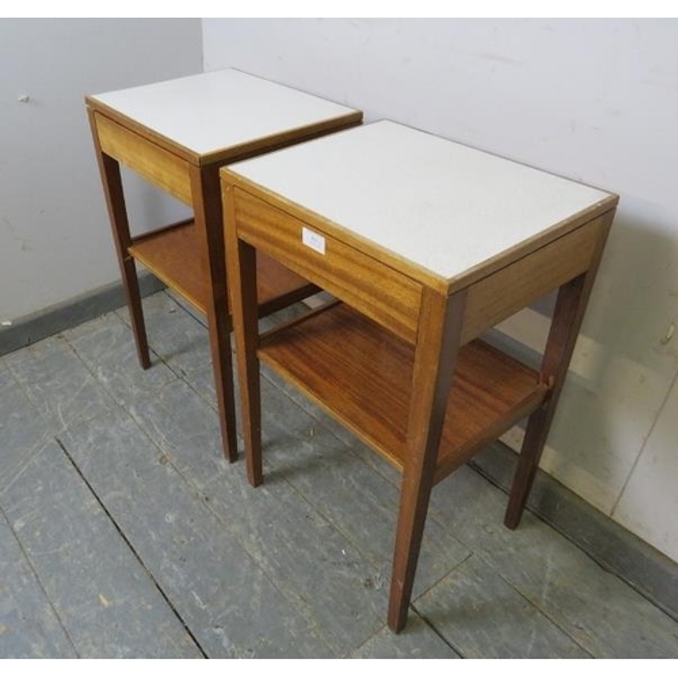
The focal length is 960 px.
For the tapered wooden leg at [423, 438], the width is 0.04 m.
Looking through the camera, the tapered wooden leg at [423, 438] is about 1.28 m away.
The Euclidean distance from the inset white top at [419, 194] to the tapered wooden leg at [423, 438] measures 0.33 m.
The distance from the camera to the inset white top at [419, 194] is 1.31 m.
